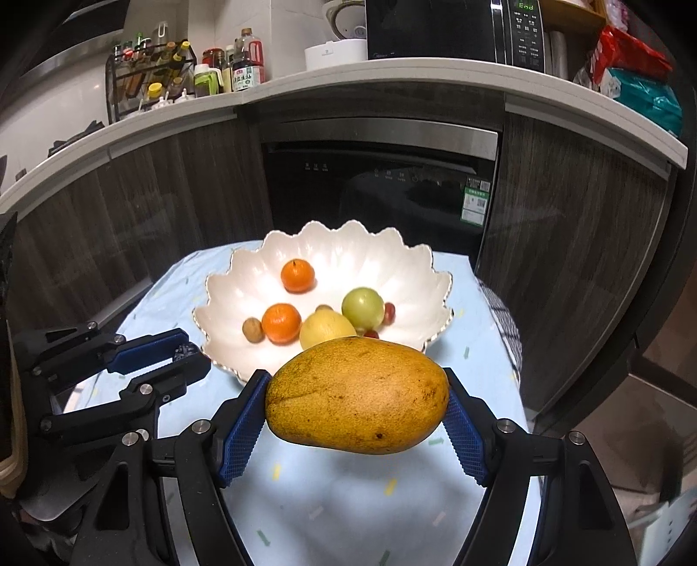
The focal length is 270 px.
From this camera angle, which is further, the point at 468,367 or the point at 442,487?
the point at 468,367

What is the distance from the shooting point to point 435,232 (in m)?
0.502

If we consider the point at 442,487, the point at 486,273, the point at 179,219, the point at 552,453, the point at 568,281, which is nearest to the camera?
the point at 552,453

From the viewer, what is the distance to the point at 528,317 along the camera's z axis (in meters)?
0.468

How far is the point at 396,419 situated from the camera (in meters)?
0.082

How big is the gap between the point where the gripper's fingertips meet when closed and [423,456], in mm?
134

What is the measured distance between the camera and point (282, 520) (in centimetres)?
15.7

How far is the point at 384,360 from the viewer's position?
0.095 m

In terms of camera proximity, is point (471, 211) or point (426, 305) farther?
point (471, 211)

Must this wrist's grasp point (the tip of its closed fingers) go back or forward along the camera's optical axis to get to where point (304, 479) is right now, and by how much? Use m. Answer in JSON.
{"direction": "forward", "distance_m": 0.059}

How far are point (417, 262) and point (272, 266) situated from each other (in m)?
0.204

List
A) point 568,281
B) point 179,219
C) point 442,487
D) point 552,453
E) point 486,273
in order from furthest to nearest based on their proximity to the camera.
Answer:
point 179,219, point 486,273, point 568,281, point 442,487, point 552,453

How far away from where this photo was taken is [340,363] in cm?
9.7

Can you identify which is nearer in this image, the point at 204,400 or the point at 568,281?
the point at 204,400

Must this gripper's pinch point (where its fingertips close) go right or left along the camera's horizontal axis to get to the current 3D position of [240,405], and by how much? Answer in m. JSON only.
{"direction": "left", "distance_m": 0.042}

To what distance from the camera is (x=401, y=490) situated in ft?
0.580

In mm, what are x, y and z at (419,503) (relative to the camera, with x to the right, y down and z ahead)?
(54, 163, 166)

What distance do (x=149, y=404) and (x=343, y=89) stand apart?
572 mm

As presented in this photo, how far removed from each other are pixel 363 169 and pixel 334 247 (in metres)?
0.228

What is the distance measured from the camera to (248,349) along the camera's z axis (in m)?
0.286

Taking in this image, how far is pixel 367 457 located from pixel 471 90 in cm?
51.1

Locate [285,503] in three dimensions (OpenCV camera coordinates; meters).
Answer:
(-0.055, 0.167, 0.169)

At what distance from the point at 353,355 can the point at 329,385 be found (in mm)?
14

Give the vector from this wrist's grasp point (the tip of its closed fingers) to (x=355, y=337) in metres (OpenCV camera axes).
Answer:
(0.000, -0.021, -0.018)

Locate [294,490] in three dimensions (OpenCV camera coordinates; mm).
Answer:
(-49, 159, 179)

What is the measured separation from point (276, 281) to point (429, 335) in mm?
231

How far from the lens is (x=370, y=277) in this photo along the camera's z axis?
0.376 m
